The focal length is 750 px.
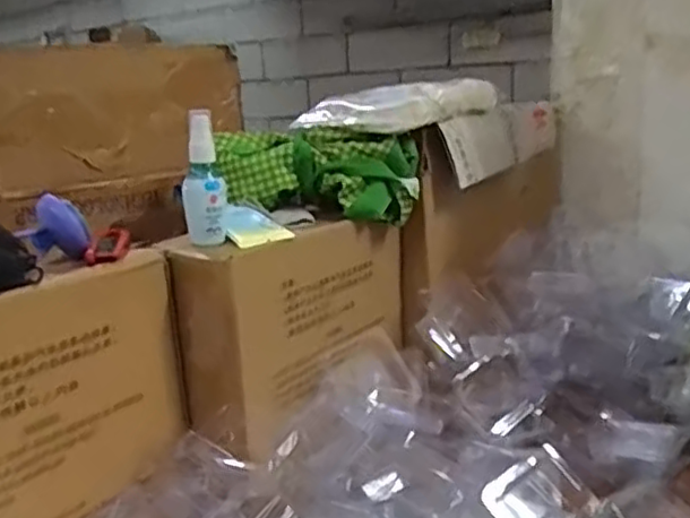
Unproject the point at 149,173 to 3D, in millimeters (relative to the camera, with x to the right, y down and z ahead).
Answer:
(-236, -103, 916)

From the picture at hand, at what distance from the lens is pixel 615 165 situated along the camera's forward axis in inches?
42.60

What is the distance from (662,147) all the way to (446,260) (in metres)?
0.374

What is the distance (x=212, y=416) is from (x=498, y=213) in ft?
1.665

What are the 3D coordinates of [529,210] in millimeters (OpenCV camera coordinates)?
(255, -66, 1037)

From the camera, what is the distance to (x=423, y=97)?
790mm

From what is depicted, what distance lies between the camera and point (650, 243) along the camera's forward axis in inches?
42.23

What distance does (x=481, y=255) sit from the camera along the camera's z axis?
98.6 cm

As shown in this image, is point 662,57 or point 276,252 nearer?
point 276,252

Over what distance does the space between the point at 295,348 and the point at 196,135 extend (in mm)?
225

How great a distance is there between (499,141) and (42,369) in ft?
1.945

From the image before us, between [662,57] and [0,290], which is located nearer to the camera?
[0,290]

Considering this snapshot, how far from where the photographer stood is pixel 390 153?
802 mm

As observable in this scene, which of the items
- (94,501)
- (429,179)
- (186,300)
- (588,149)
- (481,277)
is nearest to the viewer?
(94,501)

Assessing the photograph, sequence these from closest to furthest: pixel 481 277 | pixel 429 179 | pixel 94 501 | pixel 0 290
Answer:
pixel 0 290 < pixel 94 501 < pixel 429 179 < pixel 481 277

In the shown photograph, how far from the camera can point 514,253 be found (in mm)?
862

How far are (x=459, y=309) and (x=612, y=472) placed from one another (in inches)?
9.38

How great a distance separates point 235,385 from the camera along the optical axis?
2.191 ft

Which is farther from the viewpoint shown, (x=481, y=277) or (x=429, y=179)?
(x=481, y=277)

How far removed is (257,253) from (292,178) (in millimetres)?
164

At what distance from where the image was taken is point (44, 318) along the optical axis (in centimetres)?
57.9

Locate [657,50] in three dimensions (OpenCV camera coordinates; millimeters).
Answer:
(416, -278, 1000)

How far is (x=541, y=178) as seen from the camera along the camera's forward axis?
102.4 centimetres
